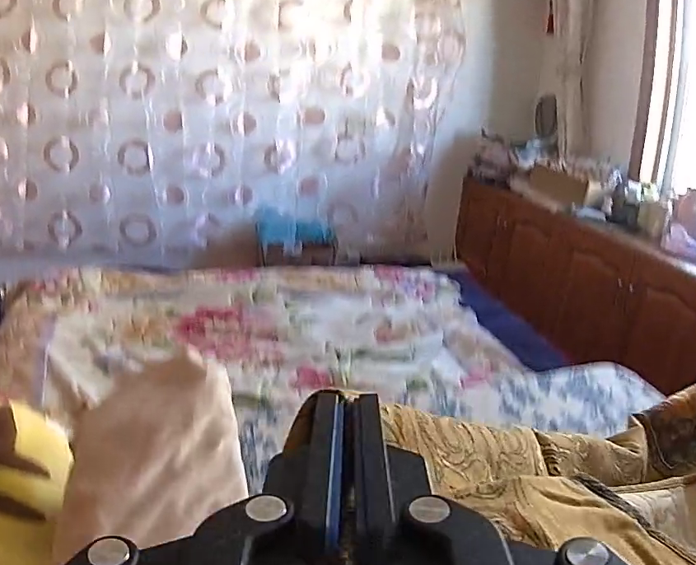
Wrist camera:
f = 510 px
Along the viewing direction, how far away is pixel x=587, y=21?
Depth: 6.4 ft.
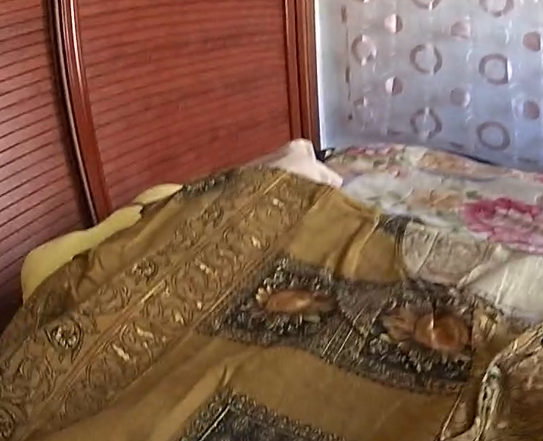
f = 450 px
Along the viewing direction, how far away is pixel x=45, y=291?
Depth: 1.1 ft.
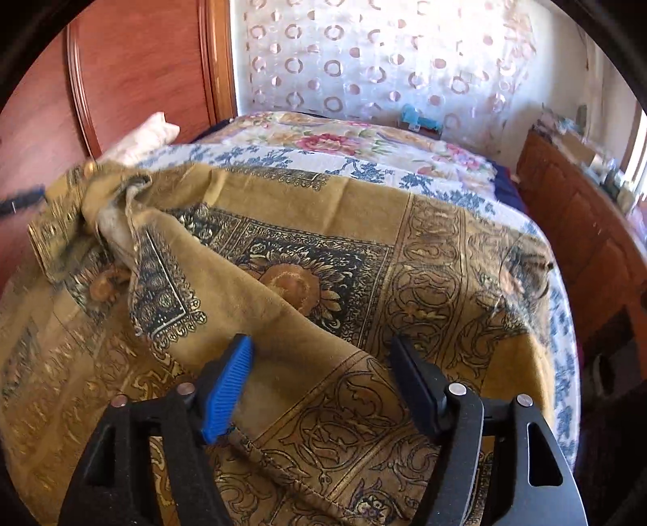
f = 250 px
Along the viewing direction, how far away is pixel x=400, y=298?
Depth: 0.4 ft.
